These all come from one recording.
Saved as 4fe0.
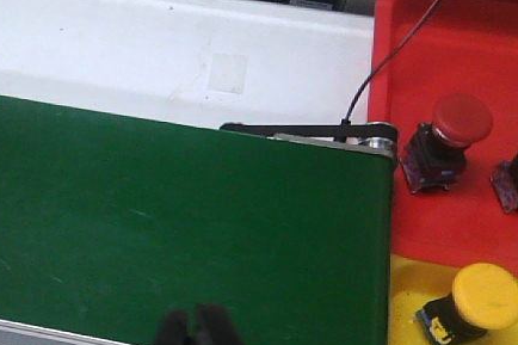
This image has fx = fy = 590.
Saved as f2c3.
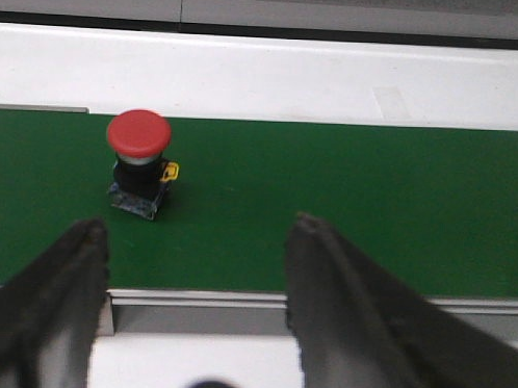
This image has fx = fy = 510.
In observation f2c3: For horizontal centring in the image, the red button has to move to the right.
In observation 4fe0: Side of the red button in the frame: right.
